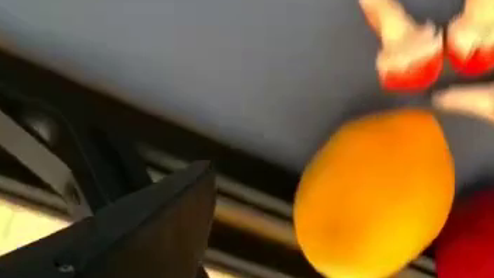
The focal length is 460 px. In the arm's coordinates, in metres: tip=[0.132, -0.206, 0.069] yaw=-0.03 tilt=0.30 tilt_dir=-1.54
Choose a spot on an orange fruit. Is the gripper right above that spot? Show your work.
Orange fruit: pixel (375, 191)
Spot straight below the gripper: (335, 25)
Error right in the picture ≈ 0.012 m
Error up in the picture ≈ -0.041 m
Picture right, in the arm's axes = (cos(yaw), sin(yaw)) = (cos(-0.03), sin(-0.03)) = (1.000, -0.030)
Picture up, in the arm's axes = (-sin(yaw), cos(yaw)) = (0.030, 1.000)
Move = error right × picture right + error up × picture up = 0.012 × (1.000, -0.030) + (-0.041) × (0.030, 1.000) = (0.011, -0.041) m
Target = tip + move = (0.132, -0.206) + (0.011, -0.041) = (0.143, -0.247) m
Length of the move = √(0.011² + (-0.041)²) = 0.042 m
Lined up (within 0.02 m)? 0.042 ≥ 0.02, so no
